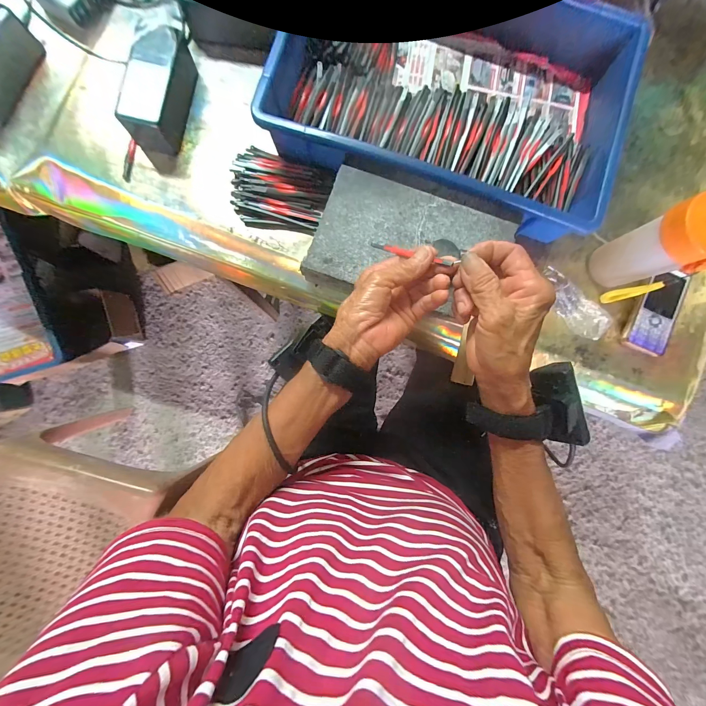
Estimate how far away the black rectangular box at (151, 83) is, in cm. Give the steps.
Edges: (174, 27), (143, 150)
Actual size parallel to the image plane ~ 15.4 cm
Apparent size = sqrt((174 - 143)**2 + (150 - 27)**2) = 127 px
Focal length ~ 300 px
Distance = focal length * actual size / apparent size = 300 * 15.4 / 127 = 36.4 cm
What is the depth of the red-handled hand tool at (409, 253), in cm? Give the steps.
Edges: (371, 246), (459, 262)
Actual size parallel to the image plane ~ 8.4 cm
Apparent size = sqrt((459 - 371)**2 + (262 - 246)**2) = 89 px
Distance = focal length * actual size / apparent size = 300 * 8.4 / 89 = 28.3 cm
